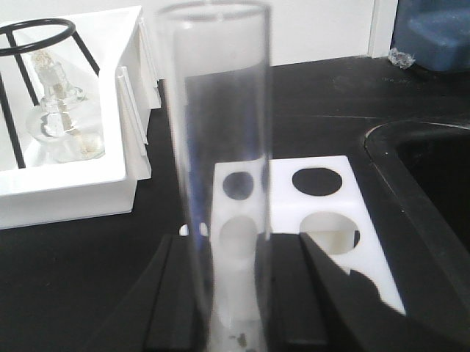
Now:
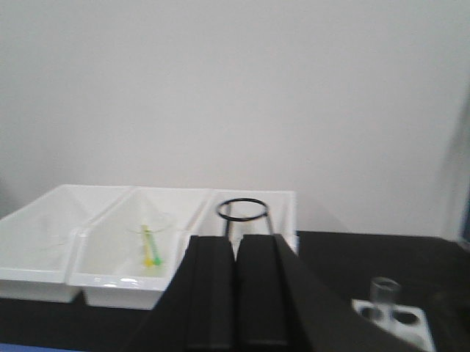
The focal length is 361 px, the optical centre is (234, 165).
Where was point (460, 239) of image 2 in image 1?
[389, 51]
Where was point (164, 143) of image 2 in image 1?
out of view
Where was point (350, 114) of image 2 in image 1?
out of view
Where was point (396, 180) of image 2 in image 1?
out of view
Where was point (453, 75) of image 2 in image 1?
out of view
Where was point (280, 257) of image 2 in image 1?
on the gripper
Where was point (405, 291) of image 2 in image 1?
[322, 133]
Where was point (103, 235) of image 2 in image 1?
out of view
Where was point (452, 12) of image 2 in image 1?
out of view
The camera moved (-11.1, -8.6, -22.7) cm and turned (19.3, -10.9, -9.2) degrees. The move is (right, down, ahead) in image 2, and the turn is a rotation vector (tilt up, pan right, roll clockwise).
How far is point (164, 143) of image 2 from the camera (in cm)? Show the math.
Match in image 1: out of view, so can't triangulate
Estimated depth ≈ 74.8 cm
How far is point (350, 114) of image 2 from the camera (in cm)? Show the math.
Match in image 1: out of view, so can't triangulate
Estimated depth ≈ 66.9 cm
